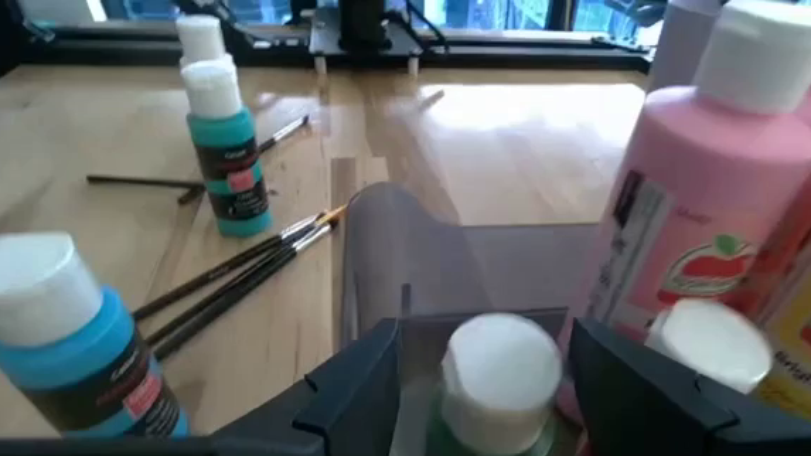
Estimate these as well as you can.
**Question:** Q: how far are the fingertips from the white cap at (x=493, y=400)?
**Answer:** around 15 mm

